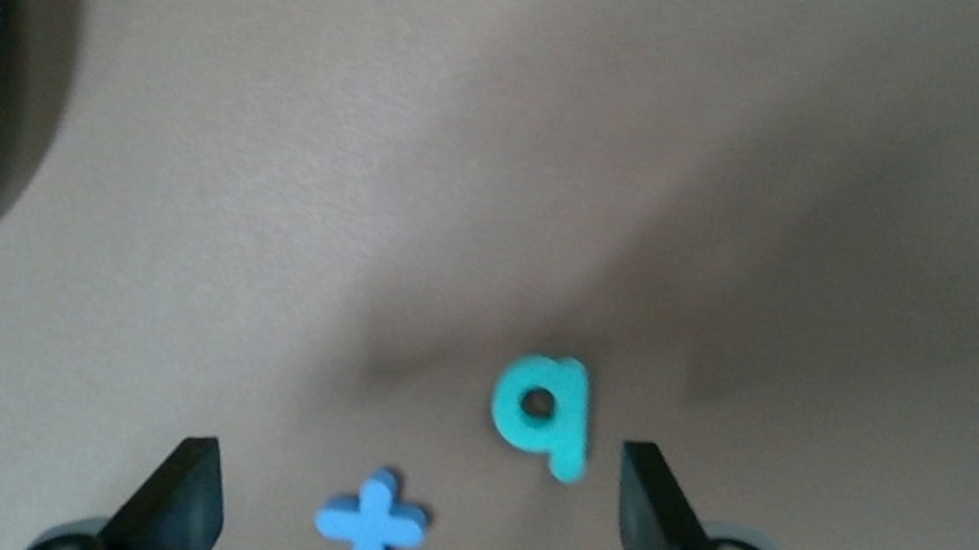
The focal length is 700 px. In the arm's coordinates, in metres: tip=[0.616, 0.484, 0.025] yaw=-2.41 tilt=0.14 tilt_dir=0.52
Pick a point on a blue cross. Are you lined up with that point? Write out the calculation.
Blue cross: pixel (374, 520)
Where the gripper would land: (448, 408)
Offset right in the image ≈ -0.020 m
Offset up in the image ≈ -0.029 m
Image right, in the arm's axes = (cos(yaw), sin(yaw)) = (cos(-2.41), sin(-2.41)) = (-0.744, -0.668)
Image up, in the arm's axes = (-sin(yaw), cos(yaw)) = (0.668, -0.744)
Move = offset right × image right + offset up × image up = -0.020 × (-0.744, -0.668) + (-0.029) × (0.668, -0.744) = (-0.004, 0.035) m
Goal = tip + move = (0.616, 0.484) + (-0.004, 0.035) = (0.612, 0.519) m
Length of the move = √((-0.004)² + 0.035²) = 0.035 m
Lined up (within 0.02 m)? 0.035 ≥ 0.02, so no
